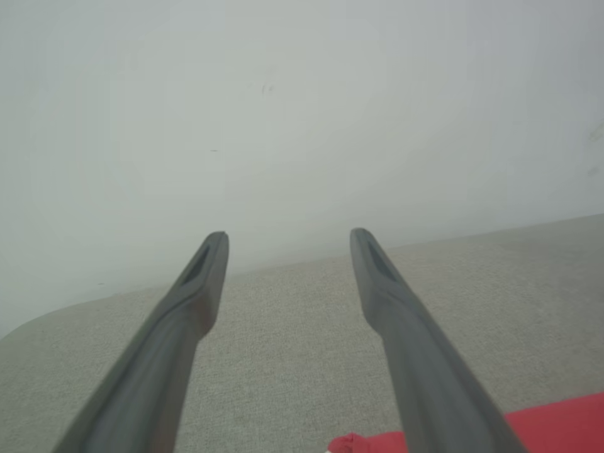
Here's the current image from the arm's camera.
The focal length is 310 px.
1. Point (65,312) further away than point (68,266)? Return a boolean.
False
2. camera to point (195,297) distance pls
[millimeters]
About 79 mm
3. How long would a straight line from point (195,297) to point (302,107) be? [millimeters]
About 521 mm
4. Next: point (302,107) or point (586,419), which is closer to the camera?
Point (586,419)
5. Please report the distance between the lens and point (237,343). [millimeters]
About 328 mm
